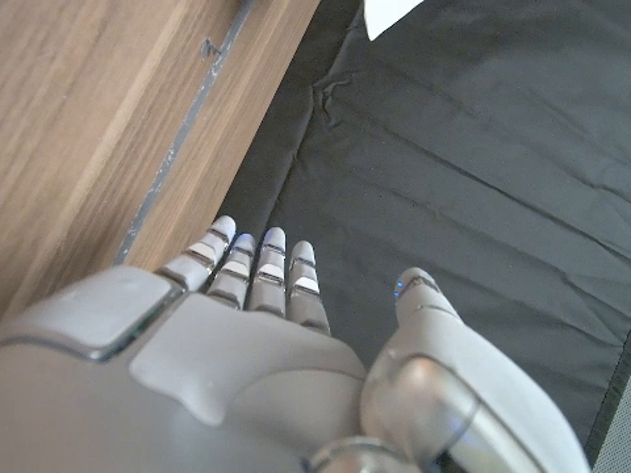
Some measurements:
The actual distance between the surface at (11, 180) and the surface at (551, 116) is close to 79.0 cm.
The surface at (288, 238) appears at a camera distance of 50.8 cm.
The scene depth at the surface at (551, 214) is 60.3 cm.
Measured from the camera, the surface at (551, 116) is 61.3 cm away.
From the lens, the surface at (246, 214) is about 49.7 cm away.
